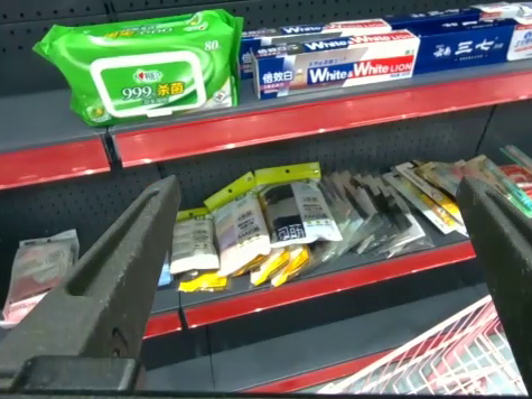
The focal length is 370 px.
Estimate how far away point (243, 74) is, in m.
0.513
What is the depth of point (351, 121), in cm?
49.1
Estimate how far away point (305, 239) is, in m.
0.712
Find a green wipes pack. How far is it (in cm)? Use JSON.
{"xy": [143, 62], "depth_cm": 39.6}
